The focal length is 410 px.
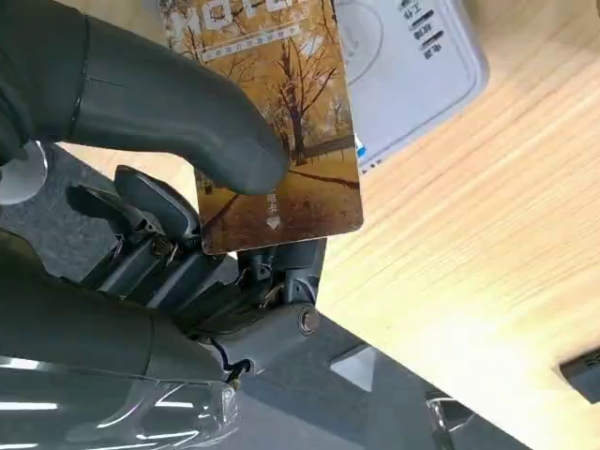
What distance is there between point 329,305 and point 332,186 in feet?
0.51

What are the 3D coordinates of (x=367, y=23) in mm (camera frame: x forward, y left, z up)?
(139, -23, 69)

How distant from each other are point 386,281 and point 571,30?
0.15 metres

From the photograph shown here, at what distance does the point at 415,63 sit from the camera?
14.8 centimetres

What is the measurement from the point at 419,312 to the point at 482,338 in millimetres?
65

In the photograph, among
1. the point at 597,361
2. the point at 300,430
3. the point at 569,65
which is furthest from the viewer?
the point at 300,430

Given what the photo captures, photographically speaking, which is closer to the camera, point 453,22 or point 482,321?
point 453,22

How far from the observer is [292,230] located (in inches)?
4.80

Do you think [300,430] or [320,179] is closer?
[320,179]

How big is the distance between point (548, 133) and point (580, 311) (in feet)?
0.53

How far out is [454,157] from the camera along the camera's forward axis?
20.0cm

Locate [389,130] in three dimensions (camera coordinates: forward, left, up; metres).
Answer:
(0.164, -0.036, 0.038)

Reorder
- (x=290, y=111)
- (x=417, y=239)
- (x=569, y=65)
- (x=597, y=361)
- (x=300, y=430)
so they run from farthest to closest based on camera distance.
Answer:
1. (x=300, y=430)
2. (x=597, y=361)
3. (x=417, y=239)
4. (x=569, y=65)
5. (x=290, y=111)

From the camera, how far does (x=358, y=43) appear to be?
0.469 feet

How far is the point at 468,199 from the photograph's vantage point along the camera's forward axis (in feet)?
0.71

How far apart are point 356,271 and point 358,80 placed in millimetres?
124

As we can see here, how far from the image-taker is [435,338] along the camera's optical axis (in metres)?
0.30

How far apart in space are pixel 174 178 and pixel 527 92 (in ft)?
0.55

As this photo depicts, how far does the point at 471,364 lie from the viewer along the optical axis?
1.063ft

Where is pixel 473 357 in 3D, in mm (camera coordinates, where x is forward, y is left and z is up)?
(319, -135, -103)

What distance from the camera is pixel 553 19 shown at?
165mm

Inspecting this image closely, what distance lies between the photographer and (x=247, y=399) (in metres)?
1.73

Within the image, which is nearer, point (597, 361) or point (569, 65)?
point (569, 65)
